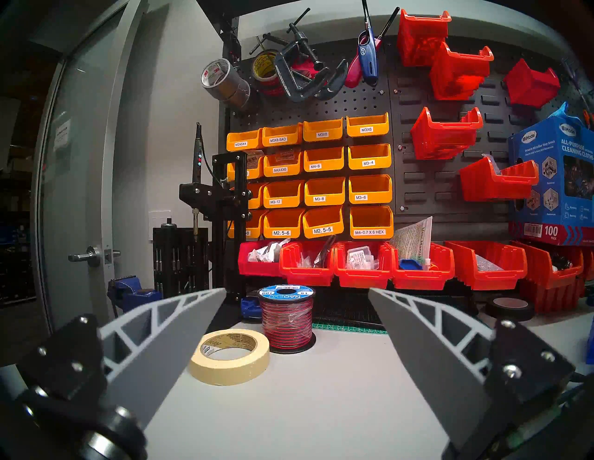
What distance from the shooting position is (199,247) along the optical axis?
0.530m

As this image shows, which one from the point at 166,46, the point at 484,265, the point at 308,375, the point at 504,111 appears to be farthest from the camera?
the point at 166,46

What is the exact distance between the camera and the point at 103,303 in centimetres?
78.7

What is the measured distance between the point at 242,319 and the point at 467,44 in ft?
2.960

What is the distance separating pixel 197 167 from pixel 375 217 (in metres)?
0.393

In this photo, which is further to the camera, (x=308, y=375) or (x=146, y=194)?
(x=146, y=194)

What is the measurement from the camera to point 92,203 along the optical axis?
0.791m

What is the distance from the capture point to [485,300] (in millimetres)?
479

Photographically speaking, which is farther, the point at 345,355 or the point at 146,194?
the point at 146,194

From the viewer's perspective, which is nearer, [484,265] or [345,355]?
[345,355]

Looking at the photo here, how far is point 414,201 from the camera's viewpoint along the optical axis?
530mm

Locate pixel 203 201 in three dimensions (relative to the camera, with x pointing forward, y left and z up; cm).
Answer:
(42.9, 18.1, 5.7)

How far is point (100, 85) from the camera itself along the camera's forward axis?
788mm

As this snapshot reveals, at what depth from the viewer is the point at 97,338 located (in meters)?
0.048

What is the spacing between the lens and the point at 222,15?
58.8 centimetres

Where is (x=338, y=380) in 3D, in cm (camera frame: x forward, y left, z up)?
(26.7, -5.3, -18.9)

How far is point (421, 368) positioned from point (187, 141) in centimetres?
98.4

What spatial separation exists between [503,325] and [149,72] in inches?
53.40

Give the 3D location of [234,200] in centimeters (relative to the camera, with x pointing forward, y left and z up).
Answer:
(47.9, 13.2, 6.5)

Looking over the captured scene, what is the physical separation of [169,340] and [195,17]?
134.5 centimetres

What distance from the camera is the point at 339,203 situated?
497mm

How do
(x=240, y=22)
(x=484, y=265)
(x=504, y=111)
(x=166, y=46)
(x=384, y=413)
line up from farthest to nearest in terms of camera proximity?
(x=166, y=46) → (x=240, y=22) → (x=504, y=111) → (x=484, y=265) → (x=384, y=413)

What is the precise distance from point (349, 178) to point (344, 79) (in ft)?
0.691
